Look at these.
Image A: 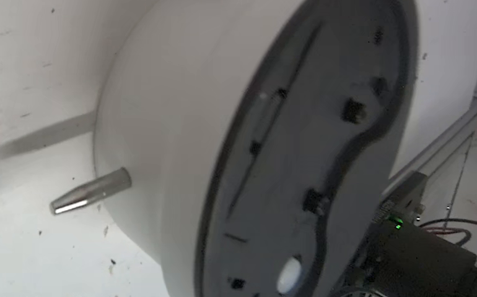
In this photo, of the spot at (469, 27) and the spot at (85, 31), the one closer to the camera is the spot at (85, 31).
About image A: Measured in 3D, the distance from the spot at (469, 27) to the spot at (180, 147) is 46.4 cm.
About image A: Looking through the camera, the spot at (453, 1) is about 41.6 cm away.
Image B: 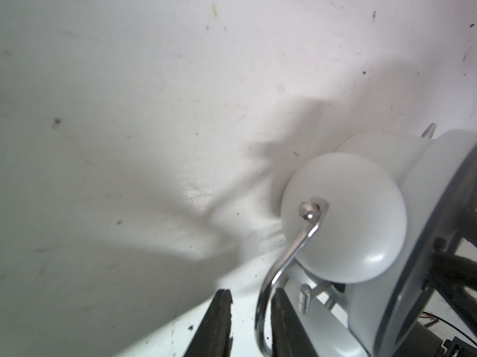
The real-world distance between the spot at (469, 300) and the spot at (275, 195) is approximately 10.8 cm.
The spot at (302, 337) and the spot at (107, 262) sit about 6.5 cm from each other.
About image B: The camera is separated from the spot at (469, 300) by 10.0 cm.
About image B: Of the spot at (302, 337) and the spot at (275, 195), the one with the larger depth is the spot at (275, 195).
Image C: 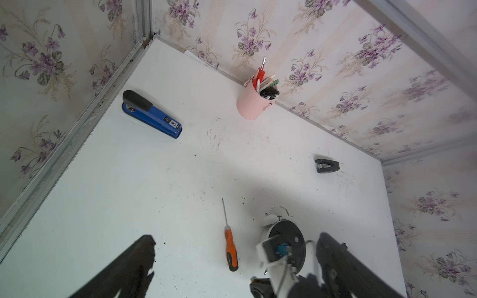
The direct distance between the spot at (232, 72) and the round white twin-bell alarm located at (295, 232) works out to 54.1 cm.
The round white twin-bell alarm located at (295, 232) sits 44.7 cm from the camera.
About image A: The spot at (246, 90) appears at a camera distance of 10.0 cm.
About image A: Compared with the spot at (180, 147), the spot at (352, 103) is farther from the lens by 4.0 cm.
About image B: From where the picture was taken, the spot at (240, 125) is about 7.8 cm away.
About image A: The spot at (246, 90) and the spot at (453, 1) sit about 37.4 cm from each other.
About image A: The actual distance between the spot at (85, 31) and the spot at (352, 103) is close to 8.4 cm.
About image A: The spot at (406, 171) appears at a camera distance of 48.7 cm.
